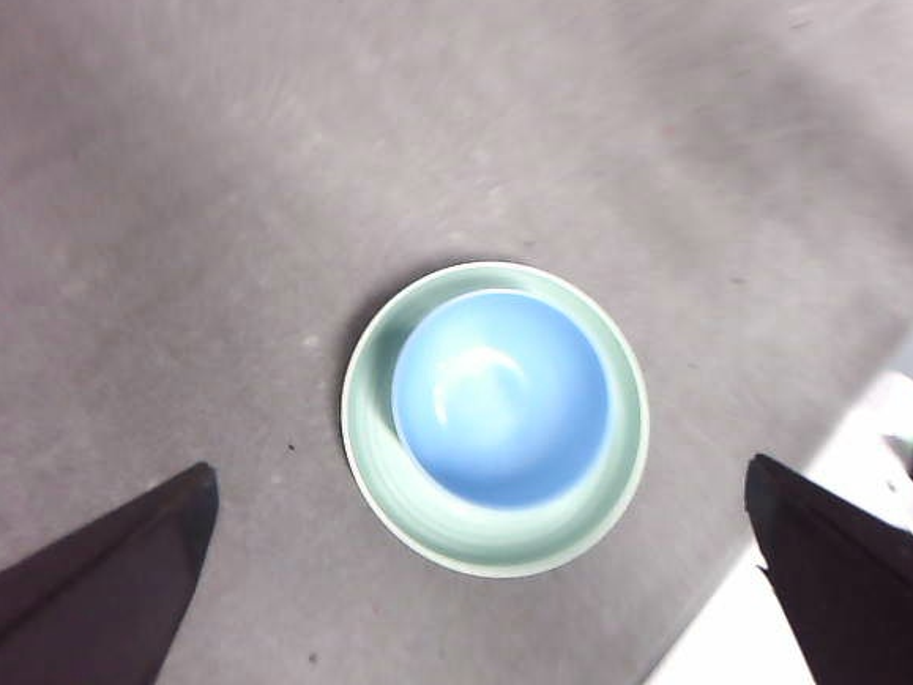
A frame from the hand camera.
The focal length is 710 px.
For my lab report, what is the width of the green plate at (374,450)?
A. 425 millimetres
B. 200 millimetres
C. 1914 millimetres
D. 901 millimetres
B
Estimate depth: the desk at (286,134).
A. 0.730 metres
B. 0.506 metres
B
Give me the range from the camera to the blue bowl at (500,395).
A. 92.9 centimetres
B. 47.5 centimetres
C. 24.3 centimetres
B
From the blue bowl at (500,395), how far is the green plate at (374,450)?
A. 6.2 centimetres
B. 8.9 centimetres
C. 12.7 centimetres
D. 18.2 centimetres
B
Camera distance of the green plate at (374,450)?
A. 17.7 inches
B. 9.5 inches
A
